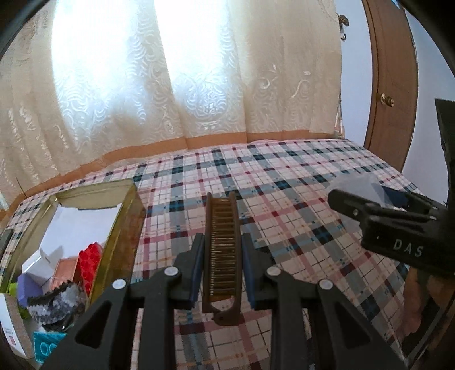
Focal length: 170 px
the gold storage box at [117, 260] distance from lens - 12.9 cm
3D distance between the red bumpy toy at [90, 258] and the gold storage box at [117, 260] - 4.6 cm
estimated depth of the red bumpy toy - 13.5 cm
